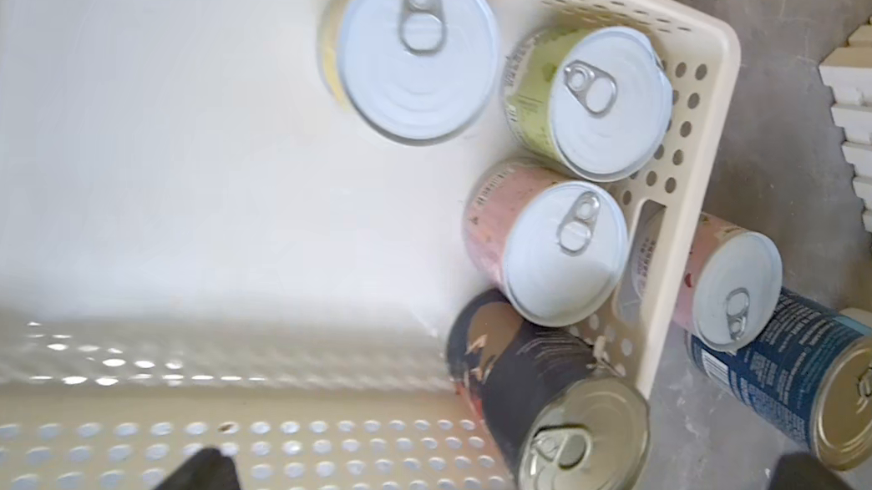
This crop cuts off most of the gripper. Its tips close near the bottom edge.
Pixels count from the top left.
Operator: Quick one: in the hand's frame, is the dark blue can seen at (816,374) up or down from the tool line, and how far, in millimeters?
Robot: 170 mm down
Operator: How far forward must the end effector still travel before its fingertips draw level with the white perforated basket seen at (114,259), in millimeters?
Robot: About 156 mm
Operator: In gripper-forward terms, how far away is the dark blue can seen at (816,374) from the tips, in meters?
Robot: About 0.186 m
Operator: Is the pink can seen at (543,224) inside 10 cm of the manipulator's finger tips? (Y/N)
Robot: N
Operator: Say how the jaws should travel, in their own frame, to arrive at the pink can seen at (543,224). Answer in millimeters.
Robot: 26 mm right, 69 mm down, 185 mm forward
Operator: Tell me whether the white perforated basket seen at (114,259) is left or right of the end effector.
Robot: Left
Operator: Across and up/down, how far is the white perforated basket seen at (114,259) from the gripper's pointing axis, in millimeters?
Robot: 181 mm left, 69 mm down
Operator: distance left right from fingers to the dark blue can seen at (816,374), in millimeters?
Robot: 194 mm right
